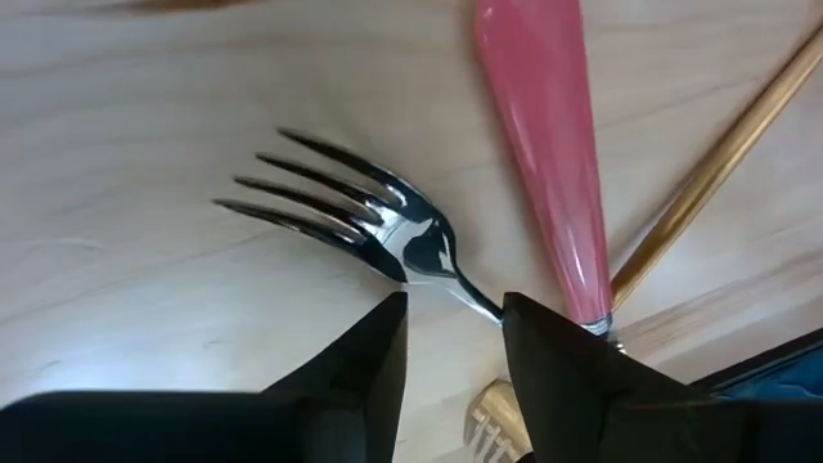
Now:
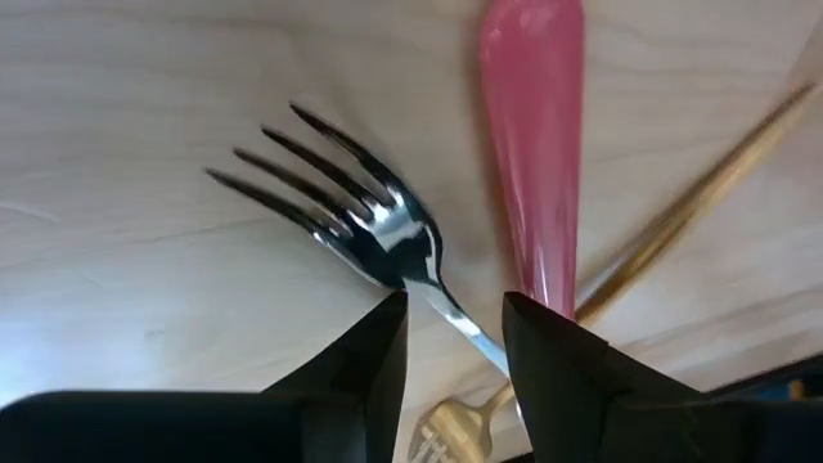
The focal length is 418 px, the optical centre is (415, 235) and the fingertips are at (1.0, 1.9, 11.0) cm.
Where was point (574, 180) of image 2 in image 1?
[591, 152]
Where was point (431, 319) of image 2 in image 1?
[456, 307]
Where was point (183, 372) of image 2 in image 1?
[244, 374]
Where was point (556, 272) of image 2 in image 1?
[586, 243]
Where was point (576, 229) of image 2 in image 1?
[601, 201]
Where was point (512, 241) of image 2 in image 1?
[537, 217]
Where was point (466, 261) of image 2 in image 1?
[487, 245]
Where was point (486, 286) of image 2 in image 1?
[515, 266]
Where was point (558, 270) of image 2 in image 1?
[589, 242]
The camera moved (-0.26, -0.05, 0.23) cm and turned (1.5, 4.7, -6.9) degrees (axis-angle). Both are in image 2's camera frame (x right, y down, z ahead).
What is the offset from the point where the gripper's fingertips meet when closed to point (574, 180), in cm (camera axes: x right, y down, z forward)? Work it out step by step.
Same point in image 1: (591, 152)
Lens distortion: small
With the camera's turn undone = (591, 152) rotated by (-1.5, -4.7, 6.9) degrees = (559, 185)
Parallax in x = 559 − 574 = -15 px
Pixels from centre = 559 − 415 = 144 px
Depth = (focal length × move right − pixels from centre × move ahead) / parallax = (418 × (-0.26) − 144 × 0.23) / (-15) = (-108.68 − 33.12) / (-15) = -141.8 / (-15) = 9.5 cm
Right of the camera = (x − centre x) × depth / focal length = (574 − 415) × 9.5 / 418 = 3.6 cm
Down from the camera = (y − centre y) × depth / focal length = (180 − 235) × 9.5 / 418 = -1.2 cm
From the fingertips = (right, down, depth) − fingertips = (3.6, -1.2, 9.5) − (1.0, 1.9, 11.0) = (2.6, -3.1, -1.5) cm
Would closing now pinch that exact spot? no
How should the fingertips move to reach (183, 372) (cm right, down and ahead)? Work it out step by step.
Same point in image 1: (244, 374)
Lens distortion: small
With the camera's turn undone = (244, 374) rotated by (-1.5, -4.7, 6.9) degrees = (184, 367)
Parallax in y = 367 − 372 = -5 px, too small to triangulate
Estimated depth ≈ 11.2 cm
Right of the camera = (x − centre x) × depth / focal length = (183 − 415) × 11.2 / 418 = -6.2 cm
Down from the camera = (y − centre y) × depth / focal length = (372 − 235) × 11.2 / 418 = 3.7 cm
From the fingertips = (right, down, depth) − fingertips = (-6.2, 3.7, 11.2) − (1.0, 1.9, 11.0) = (-7.2, 1.8, 0.2) cm
Would closing now pinch that exact spot? no
